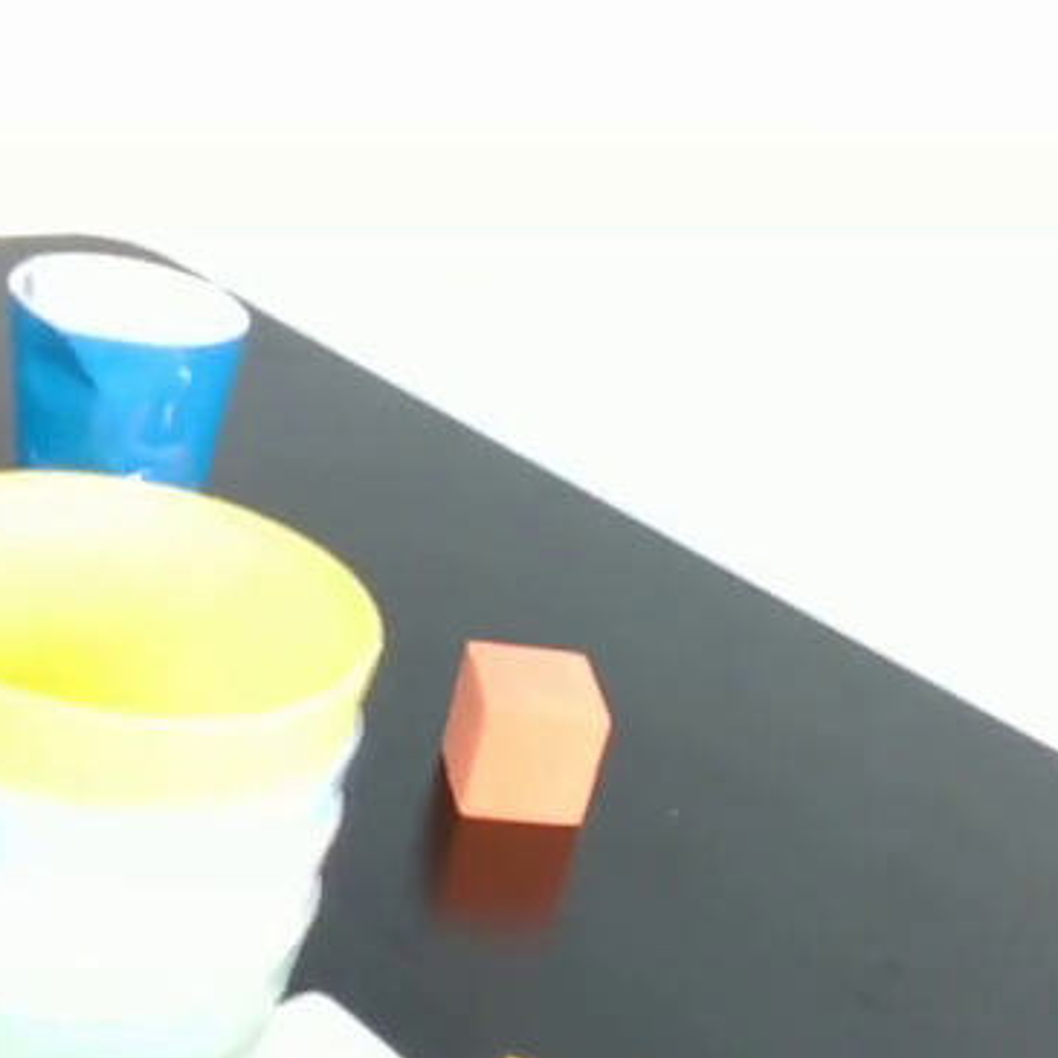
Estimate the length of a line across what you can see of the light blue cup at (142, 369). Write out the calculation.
True span ≈ 5.3 cm
Edges: (12, 353), (233, 381)
Span in the image = √((233 − 12)² + (381 − 353)²) = 223 px
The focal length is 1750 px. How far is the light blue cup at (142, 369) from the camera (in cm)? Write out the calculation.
Distance from the camera = focal length × true span / span in the image = 1750 × 5.3 / 223 = 41.6 cm
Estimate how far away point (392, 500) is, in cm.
60.0
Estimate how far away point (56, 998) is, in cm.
25.1
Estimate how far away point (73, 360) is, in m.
0.41
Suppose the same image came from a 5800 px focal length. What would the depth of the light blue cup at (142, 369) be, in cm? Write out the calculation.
Distance from the camera = focal length × true span / span in the image = 5800 × 5.3 / 223 = 137.8 cm
